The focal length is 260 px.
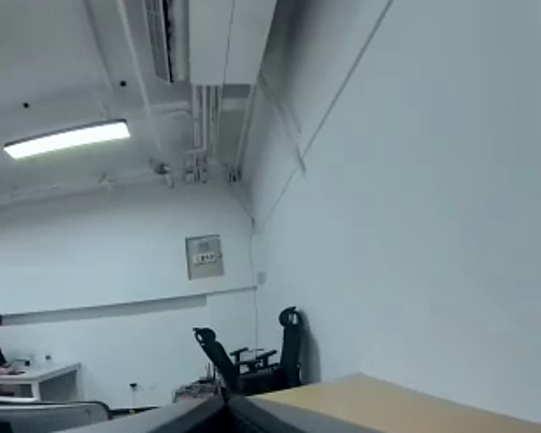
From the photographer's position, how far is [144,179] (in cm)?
313.1

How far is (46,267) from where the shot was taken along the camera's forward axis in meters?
2.53

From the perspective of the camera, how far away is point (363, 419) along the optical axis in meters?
0.68

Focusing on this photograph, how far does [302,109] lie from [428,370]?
1.58m

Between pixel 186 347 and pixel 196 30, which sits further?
pixel 186 347

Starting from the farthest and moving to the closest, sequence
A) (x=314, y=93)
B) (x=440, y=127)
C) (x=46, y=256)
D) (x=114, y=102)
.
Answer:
(x=46, y=256)
(x=114, y=102)
(x=314, y=93)
(x=440, y=127)

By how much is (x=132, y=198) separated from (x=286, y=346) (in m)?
2.53

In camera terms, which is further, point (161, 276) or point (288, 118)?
point (161, 276)

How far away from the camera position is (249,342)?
2.84 meters

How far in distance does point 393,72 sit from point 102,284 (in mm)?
3248

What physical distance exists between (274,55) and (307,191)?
3.815 ft

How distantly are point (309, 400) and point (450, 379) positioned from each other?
1.822 feet

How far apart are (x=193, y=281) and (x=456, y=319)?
8.887 ft

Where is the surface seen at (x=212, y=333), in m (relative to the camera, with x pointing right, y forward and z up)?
(-0.506, 2.160, -1.042)

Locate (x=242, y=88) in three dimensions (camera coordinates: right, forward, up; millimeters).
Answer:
(-231, 2372, 1173)

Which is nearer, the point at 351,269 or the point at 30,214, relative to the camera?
the point at 351,269

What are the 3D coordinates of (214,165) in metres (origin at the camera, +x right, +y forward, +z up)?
(-0.681, 3.265, 0.642)

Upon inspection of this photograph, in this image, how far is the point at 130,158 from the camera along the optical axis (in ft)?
9.35

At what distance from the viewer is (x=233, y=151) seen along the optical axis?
313.8 cm

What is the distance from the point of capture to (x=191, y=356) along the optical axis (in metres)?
2.70

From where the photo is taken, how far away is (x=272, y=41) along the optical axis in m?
1.93

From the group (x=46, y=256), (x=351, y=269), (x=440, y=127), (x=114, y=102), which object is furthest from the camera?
(x=46, y=256)

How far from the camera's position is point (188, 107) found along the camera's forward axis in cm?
237.4
